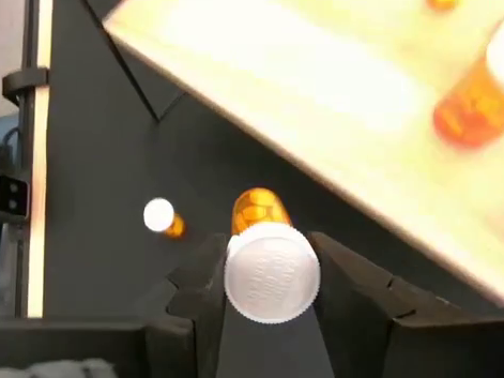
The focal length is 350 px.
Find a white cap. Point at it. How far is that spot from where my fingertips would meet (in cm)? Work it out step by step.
Where the fingertips would meet: pixel (265, 246), depth ≈ 10.9 cm
White cap: pixel (271, 263), depth ≈ 9.1 cm
Ahead = object depth - fingertip depth = 9.1 - 10.9 = -1.8 cm
Right of the fingertips ≈ 0.0 cm
Down from the fingertips ≈ 0.2 cm
Distance = sqrt(ahead^2 + right^2 + down^2) = sqrt((-1.8)^2 + 0.0^2 + 0.2^2) = 1.8 cm
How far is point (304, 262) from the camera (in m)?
0.09
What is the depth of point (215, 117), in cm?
39.0
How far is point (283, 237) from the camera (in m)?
0.09
